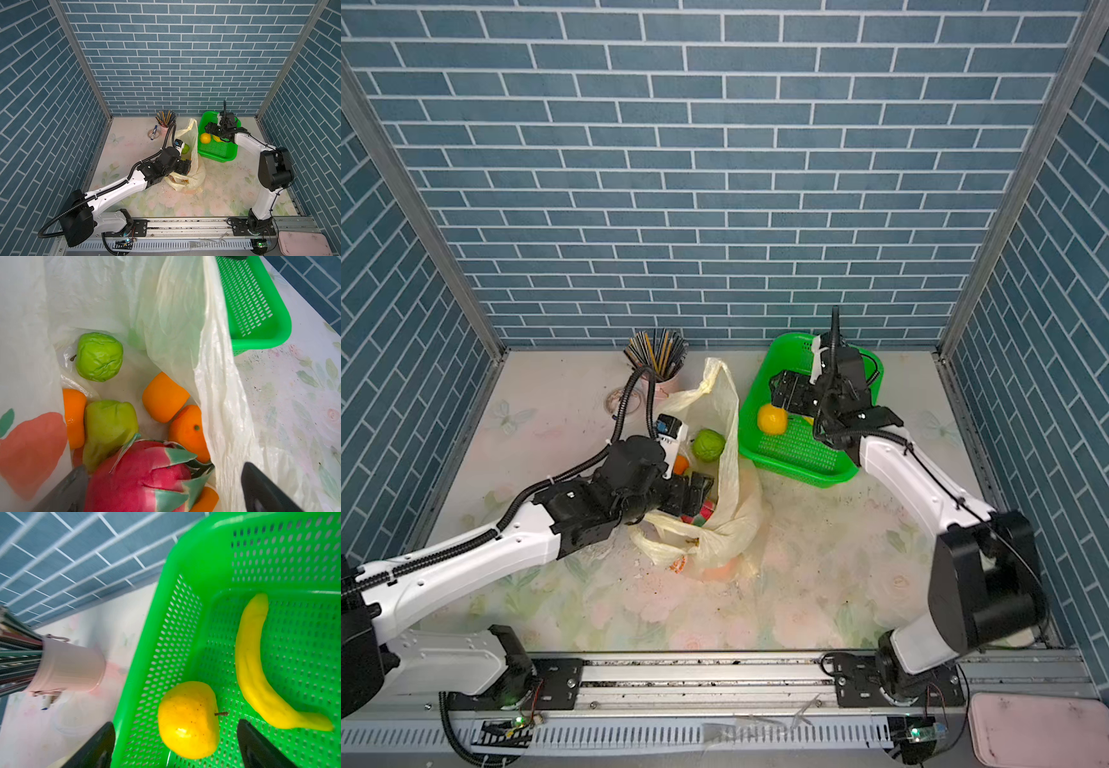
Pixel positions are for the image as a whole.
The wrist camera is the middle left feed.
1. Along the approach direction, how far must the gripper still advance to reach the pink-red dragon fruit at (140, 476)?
The pink-red dragon fruit at (140, 476) is 2.0 in ahead.
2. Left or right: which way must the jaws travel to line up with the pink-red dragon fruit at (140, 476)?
The pink-red dragon fruit at (140, 476)? left.
